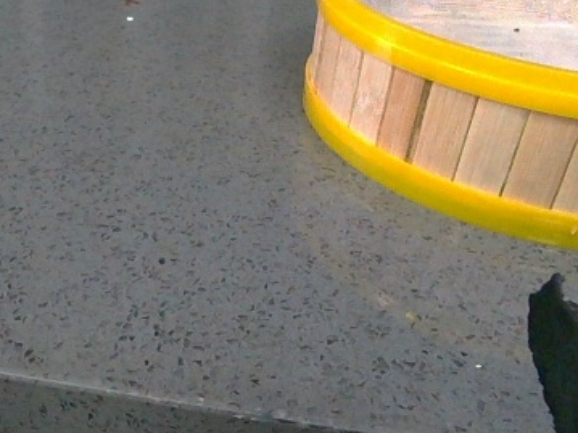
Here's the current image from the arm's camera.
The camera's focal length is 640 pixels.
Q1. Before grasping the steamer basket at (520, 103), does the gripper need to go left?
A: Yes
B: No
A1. B

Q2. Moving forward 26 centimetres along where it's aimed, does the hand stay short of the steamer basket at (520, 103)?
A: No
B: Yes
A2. A

